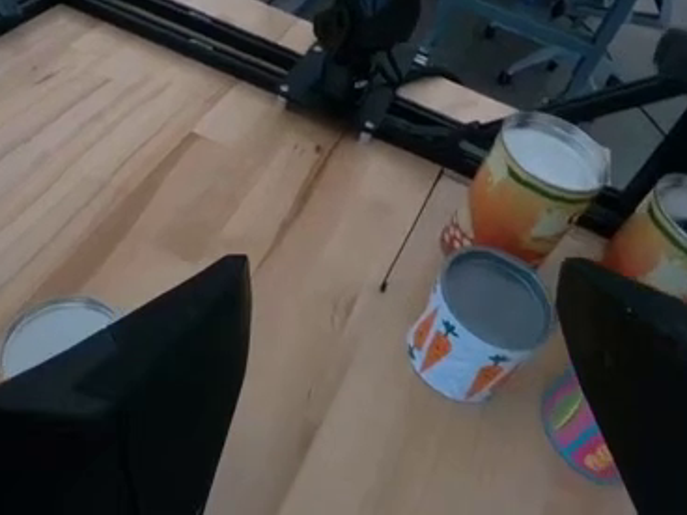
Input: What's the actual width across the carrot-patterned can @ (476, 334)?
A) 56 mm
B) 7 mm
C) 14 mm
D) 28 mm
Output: A)
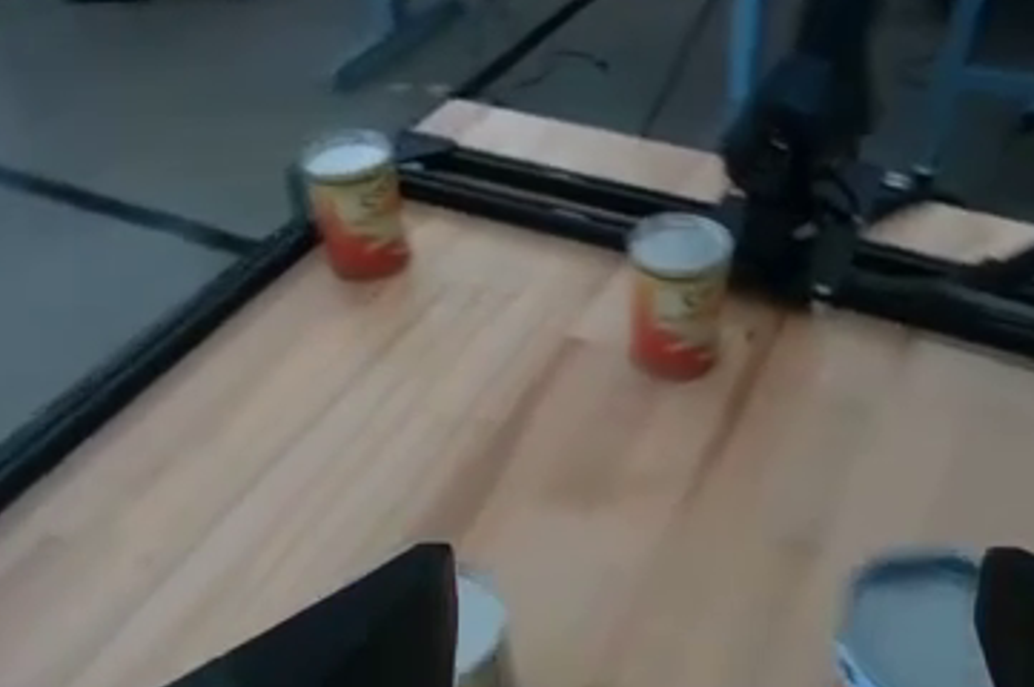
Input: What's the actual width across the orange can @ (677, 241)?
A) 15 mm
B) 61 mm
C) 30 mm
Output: B)
